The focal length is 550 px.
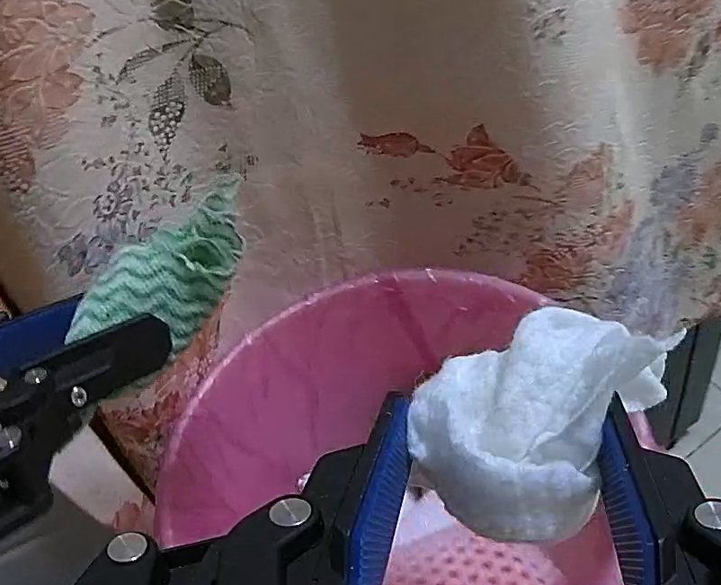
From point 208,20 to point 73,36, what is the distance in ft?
0.23

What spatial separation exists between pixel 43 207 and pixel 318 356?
0.622ft

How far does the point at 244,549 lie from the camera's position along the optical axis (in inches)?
2.95

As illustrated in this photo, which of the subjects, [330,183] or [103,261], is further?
[330,183]

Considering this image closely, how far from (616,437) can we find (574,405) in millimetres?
11

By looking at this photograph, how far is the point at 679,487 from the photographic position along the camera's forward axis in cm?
7.9

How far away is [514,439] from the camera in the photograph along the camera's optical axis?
0.10m

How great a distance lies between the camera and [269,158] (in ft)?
0.97

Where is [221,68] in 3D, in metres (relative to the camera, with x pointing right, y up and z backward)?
(-0.075, 0.109, -0.259)

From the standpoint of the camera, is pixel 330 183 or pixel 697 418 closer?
pixel 330 183

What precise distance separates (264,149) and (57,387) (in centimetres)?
19.1

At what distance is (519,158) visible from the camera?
0.30m

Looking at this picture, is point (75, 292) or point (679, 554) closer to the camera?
point (679, 554)

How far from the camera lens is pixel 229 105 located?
0.27 metres

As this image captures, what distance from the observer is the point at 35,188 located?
0.22m

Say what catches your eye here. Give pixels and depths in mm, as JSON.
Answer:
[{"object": "bin", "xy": [318, 364], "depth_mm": 350}, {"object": "green cloth", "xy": [165, 274], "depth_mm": 168}, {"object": "crumpled white paper towel", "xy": [534, 427], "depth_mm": 104}]

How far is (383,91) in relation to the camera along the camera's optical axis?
0.951 ft

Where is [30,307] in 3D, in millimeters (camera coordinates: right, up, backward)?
(-177, -9, -255)
